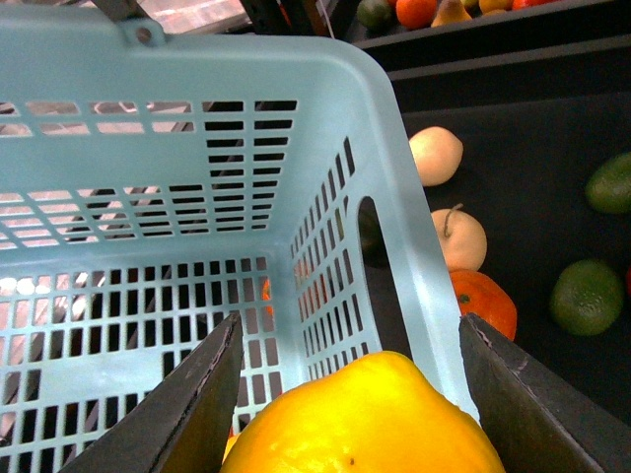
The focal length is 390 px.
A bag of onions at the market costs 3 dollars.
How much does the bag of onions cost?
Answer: The bag of onions costs 3 dollars.
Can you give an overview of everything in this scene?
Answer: A pale blue slotted plastic basket stands on a dark surface, with a shiny yellow-orange item held between two dark gripper fingers in front of it. Several rounded, produce-like items in peach, orange and dark green lie to the right of the basket. More colourful items sit along the top edge of the view.
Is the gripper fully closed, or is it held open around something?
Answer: Open around an object
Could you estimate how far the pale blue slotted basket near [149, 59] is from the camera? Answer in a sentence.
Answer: The range from the camera to the pale blue slotted basket near [149, 59] is 0.188 m.
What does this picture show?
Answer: A gripper holds a glossy yellow-orange item beside a light blue slotted basket, with other colourful rounded items on a dark surface.
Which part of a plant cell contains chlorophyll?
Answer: The chloroplast
